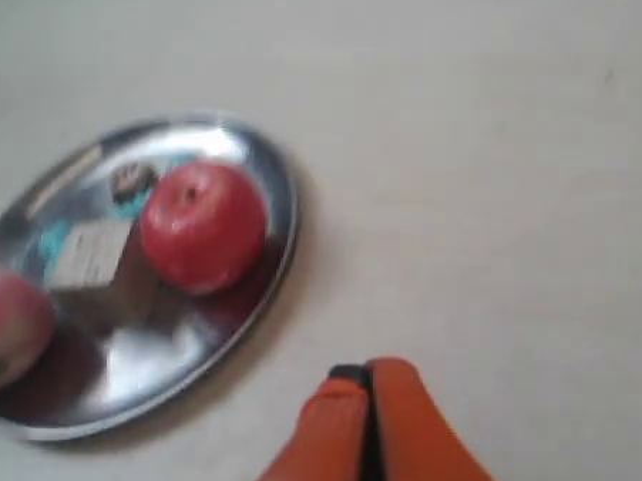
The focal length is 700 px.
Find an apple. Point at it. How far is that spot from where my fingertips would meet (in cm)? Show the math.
Where the fingertips would meet: at (372, 415), depth ≈ 12.0 cm
Apple: at (204, 215), depth ≈ 43.3 cm
Forward = object depth - fingertip depth = 43.3 - 12.0 = 31.3 cm
Right of the fingertips ≈ -10.5 cm
Down from the fingertips ≈ -4.0 cm
Total distance = √(forward² + right² + down²) = √(31.3² + (-10.5)² + (-4.0)²) = 33.3 cm
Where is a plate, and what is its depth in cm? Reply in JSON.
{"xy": [90, 384], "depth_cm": 45.9}
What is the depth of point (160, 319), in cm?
47.9
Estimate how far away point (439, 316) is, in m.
0.429
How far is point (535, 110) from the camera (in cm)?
50.1
